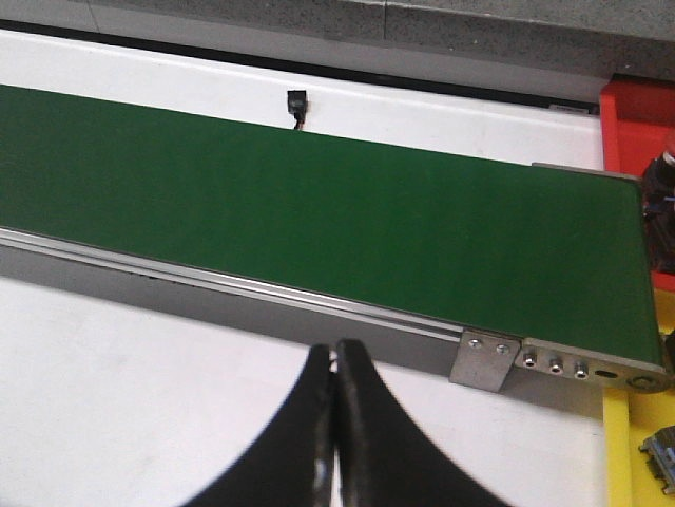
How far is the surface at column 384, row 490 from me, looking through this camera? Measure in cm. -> 6.3 centimetres
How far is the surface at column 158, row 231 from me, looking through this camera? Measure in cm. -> 36.0 centimetres
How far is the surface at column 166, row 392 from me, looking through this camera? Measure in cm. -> 36.2 centimetres
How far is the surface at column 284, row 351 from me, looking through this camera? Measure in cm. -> 37.8 centimetres
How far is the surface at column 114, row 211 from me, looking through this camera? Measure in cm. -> 37.3 centimetres
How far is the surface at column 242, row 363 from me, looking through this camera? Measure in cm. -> 37.3 centimetres
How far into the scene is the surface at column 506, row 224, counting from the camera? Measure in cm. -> 35.5 centimetres
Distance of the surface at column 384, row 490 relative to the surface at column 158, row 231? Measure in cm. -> 32.5 centimetres
